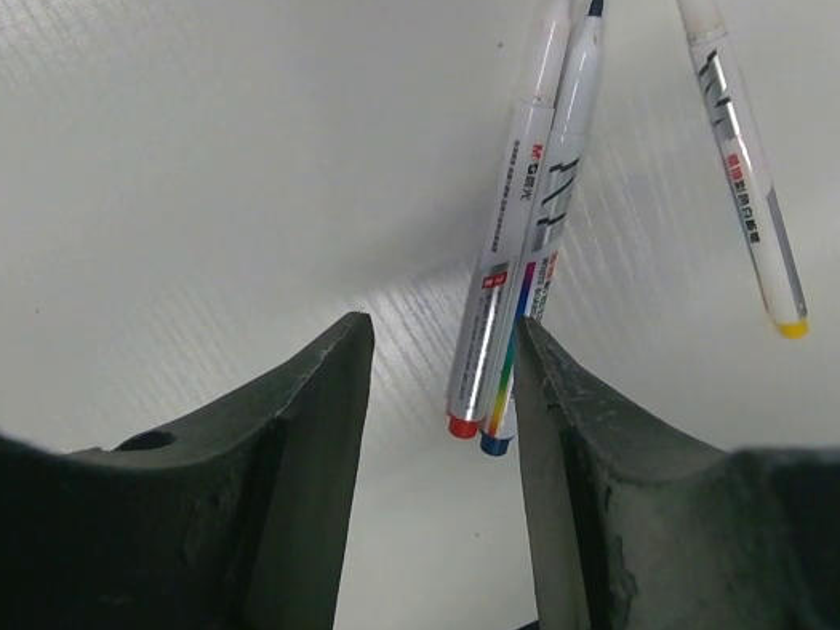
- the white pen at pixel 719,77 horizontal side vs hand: Right
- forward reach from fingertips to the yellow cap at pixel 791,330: 30 mm
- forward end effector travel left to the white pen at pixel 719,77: 63 mm
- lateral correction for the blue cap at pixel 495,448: Right 8 mm
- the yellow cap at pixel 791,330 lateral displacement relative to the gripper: Right 103 mm
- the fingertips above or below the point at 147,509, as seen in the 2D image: Above
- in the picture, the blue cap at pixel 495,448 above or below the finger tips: Below
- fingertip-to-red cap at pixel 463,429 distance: 53 mm
